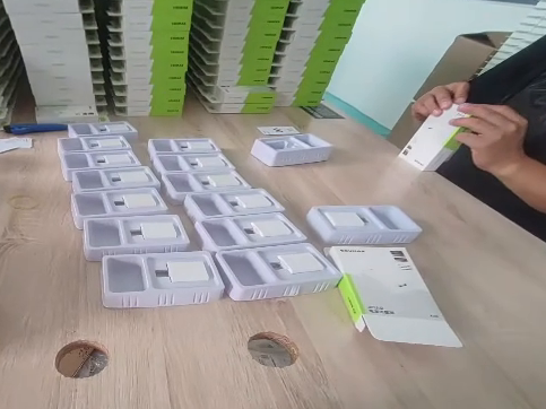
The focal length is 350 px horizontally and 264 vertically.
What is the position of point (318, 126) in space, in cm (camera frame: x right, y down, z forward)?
(10.1, -25.4, 111.8)

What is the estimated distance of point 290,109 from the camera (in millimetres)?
1217

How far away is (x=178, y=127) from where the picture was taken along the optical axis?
36.17 inches

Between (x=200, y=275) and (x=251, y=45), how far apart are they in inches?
35.95

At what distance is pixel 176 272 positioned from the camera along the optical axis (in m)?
0.40

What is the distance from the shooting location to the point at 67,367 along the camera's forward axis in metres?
0.27

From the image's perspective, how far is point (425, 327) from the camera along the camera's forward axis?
405 millimetres

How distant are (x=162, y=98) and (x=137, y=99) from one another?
2.44 inches

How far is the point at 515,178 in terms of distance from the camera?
2.797 feet

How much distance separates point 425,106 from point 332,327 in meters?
0.68

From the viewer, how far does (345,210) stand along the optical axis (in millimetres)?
631

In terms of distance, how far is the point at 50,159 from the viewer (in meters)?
0.67

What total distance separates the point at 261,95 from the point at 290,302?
0.84m

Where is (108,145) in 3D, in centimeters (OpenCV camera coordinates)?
(-32.7, -16.4, 71.5)

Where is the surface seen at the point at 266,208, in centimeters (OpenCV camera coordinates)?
(-1.1, 1.1, 59.5)

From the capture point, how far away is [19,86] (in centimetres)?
97.5

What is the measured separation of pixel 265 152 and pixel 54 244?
0.51 metres

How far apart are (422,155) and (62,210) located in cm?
74.1
